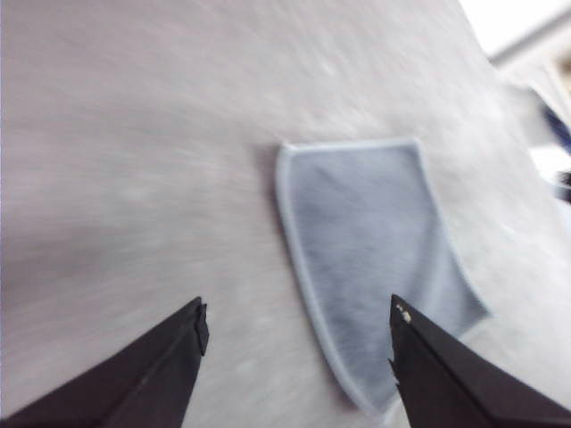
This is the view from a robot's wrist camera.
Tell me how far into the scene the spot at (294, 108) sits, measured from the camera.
~385 millimetres
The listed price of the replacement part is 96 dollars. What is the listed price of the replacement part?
The listed price of the replacement part is 96 dollars.
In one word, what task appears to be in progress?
Folding
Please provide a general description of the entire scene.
The photo shows a blurry view of a grey cloth lying partly folded on a brownish-grey surface. Two dark gripper fingers are visible at the bottom edge of the photo. Some indistinct white and dark shapes appear in the upper right corner.
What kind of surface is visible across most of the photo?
A plain brownish-grey surface
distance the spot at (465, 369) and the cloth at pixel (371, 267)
~287 millimetres
